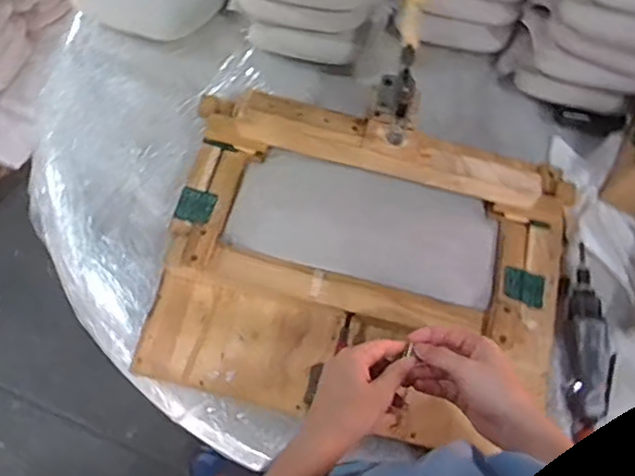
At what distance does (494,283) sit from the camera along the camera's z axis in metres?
0.806

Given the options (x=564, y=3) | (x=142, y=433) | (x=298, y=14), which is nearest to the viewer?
(x=564, y=3)

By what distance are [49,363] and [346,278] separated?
3.660 feet

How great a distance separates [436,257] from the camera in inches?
32.10

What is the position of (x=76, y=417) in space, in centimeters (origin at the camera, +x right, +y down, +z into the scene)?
(-61.0, 45.6, 155.7)

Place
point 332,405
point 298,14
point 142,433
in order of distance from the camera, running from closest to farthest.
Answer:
point 332,405 → point 298,14 → point 142,433

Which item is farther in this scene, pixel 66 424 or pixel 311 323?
pixel 66 424

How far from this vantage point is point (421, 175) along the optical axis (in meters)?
0.802

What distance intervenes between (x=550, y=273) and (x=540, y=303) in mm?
53

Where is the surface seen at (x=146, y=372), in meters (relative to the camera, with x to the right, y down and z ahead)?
(-0.221, 0.173, 0.791)

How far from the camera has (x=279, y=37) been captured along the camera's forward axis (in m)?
0.945

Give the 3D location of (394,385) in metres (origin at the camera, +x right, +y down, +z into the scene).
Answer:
(0.077, 0.149, 0.620)

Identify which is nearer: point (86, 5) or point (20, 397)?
point (86, 5)

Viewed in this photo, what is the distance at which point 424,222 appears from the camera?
821 mm

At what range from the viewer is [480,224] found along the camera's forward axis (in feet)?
2.727

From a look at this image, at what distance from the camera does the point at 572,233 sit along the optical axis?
0.861m

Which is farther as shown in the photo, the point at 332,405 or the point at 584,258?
the point at 584,258

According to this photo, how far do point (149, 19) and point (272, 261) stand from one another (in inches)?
17.70

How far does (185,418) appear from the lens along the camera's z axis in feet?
2.677

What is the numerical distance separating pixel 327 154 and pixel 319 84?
214 mm

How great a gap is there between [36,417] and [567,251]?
134.5cm

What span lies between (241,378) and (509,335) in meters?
0.346

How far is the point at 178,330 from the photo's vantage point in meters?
0.816
